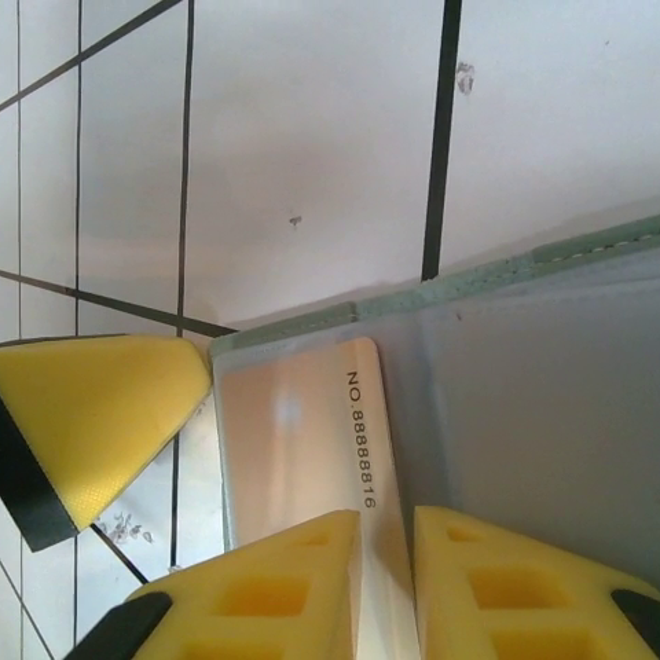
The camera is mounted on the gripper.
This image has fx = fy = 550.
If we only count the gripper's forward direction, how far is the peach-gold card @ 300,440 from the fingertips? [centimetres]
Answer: 2.6 cm.
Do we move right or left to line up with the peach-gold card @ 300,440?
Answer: Left.
